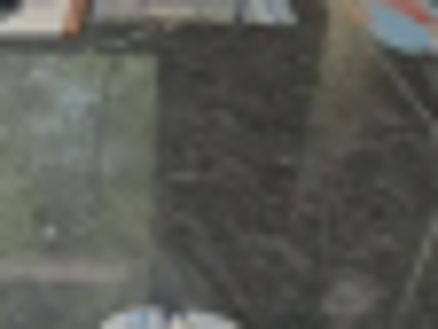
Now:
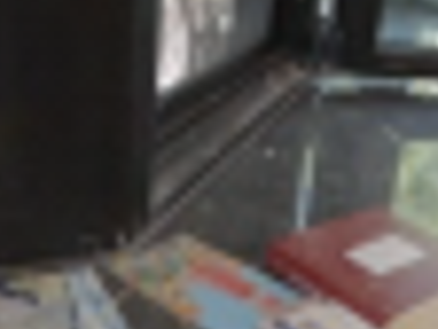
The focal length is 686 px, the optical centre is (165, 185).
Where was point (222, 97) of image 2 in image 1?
out of view
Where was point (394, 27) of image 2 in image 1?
out of view
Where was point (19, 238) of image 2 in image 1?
out of view
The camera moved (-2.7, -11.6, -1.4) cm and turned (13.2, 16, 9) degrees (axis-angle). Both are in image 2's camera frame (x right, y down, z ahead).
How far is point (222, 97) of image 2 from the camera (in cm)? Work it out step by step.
Same point in image 1: out of view, so can't triangulate
Depth ~ 97.0 cm
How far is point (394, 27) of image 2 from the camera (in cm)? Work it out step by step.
Same point in image 1: out of view, so can't triangulate
Depth ~ 120.6 cm
